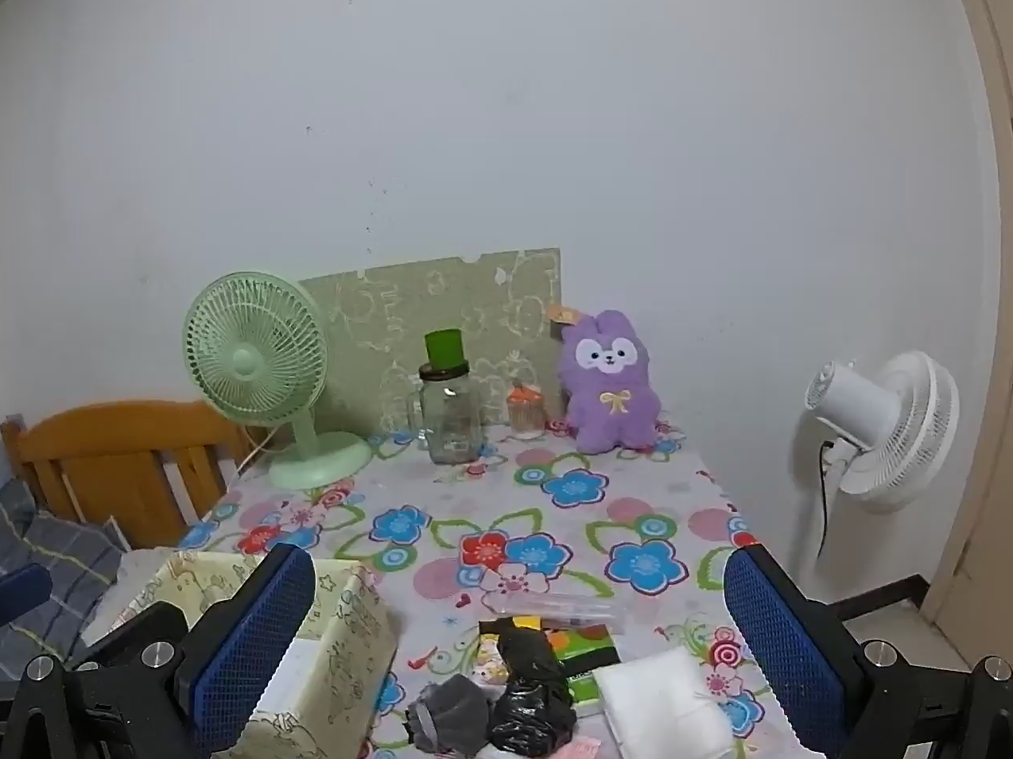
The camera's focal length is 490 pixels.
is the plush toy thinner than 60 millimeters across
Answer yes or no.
no
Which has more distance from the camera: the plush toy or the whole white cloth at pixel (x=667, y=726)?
the plush toy
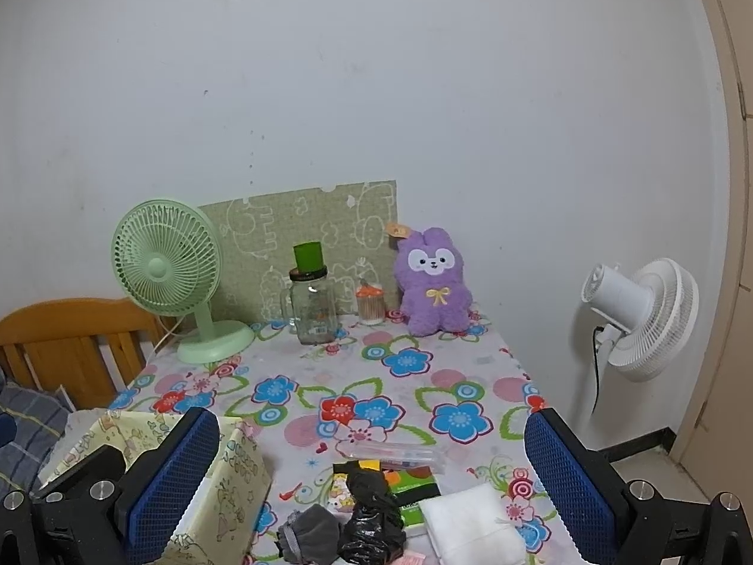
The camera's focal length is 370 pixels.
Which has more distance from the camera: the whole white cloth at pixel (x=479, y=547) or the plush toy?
the plush toy
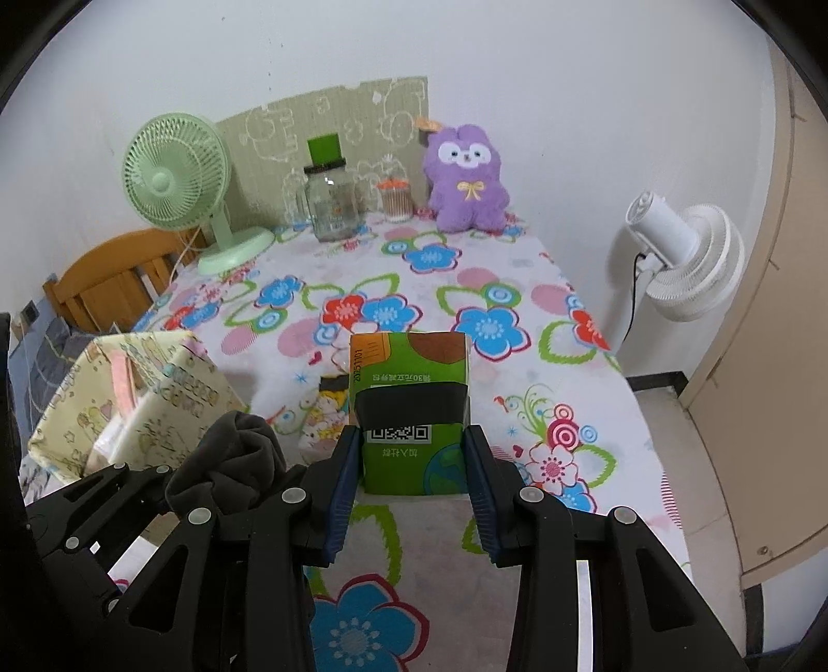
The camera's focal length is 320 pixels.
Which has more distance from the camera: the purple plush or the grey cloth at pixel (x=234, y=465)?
the purple plush
